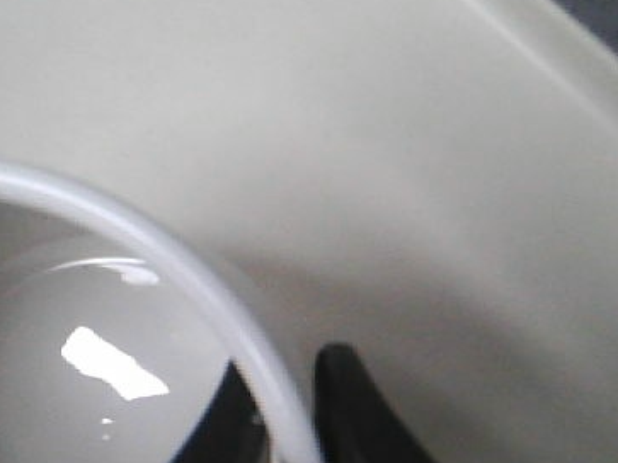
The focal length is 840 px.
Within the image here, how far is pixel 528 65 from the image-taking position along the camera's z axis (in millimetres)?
218

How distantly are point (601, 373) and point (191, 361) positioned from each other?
99 mm

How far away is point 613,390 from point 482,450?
0.034 metres

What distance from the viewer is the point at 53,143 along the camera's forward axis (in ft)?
0.730

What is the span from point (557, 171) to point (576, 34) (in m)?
0.034

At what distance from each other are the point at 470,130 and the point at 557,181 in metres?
0.025

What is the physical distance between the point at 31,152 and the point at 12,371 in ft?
0.224

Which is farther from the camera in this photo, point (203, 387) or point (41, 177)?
point (203, 387)

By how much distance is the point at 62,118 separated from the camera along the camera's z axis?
0.223 m

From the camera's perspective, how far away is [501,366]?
8.21 inches

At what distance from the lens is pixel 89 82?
22.4 cm

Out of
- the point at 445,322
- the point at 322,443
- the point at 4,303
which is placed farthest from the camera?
the point at 445,322

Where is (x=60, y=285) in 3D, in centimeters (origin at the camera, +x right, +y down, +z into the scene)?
(-5.4, 1.2, 18.1)

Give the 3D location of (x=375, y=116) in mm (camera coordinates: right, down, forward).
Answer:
(17, -30, 219)

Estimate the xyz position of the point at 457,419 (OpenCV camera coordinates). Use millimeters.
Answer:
(36, 45, 208)

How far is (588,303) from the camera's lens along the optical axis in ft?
0.686

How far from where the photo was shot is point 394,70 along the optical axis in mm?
220

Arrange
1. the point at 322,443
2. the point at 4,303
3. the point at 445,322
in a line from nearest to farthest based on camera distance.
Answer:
1. the point at 322,443
2. the point at 4,303
3. the point at 445,322

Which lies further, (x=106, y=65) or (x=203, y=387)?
(x=106, y=65)

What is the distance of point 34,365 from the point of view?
180mm

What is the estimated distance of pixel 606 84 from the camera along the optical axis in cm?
21.0

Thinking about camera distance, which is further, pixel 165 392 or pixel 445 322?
pixel 445 322
